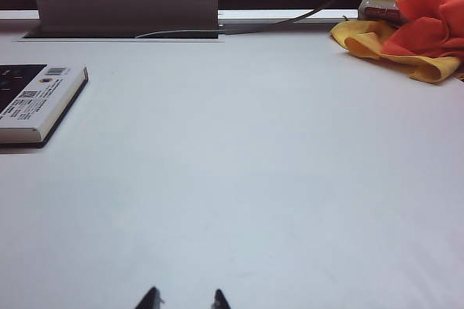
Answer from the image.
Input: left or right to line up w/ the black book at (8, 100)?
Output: Left
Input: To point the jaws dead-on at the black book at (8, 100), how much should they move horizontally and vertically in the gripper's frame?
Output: 23.7 cm left, 8.5 cm down
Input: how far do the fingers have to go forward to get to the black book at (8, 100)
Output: 31.4 cm
